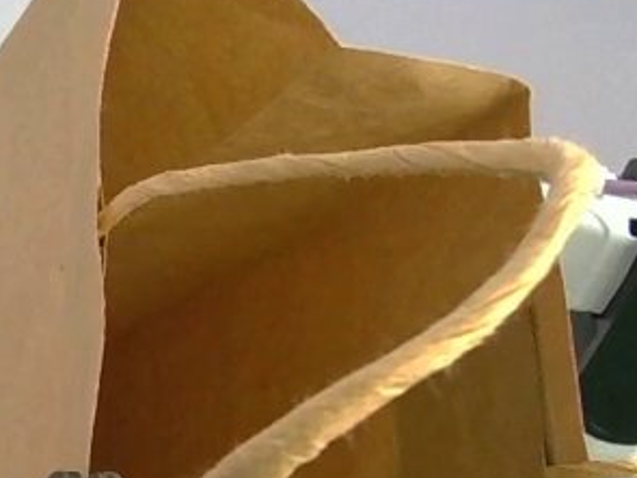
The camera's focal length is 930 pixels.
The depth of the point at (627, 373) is 52.0 centimeters.
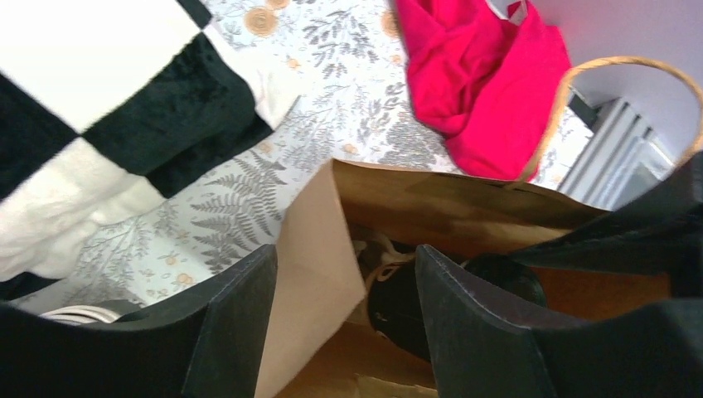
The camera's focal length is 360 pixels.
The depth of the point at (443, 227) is 27.1 centimeters.
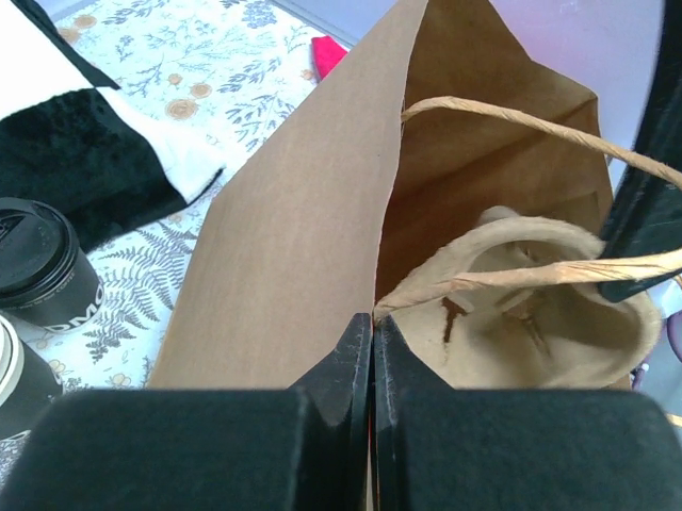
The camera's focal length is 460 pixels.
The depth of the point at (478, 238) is 15.9 centimeters.
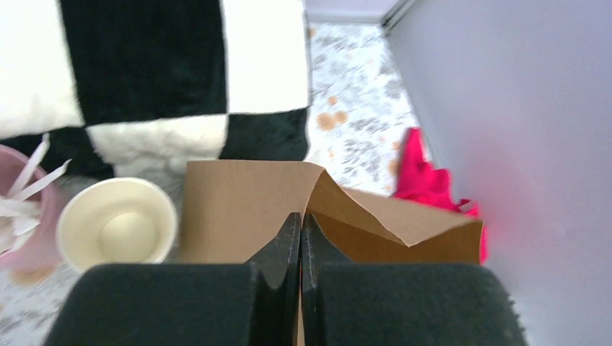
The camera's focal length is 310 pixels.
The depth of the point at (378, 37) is 75.6 centimeters.
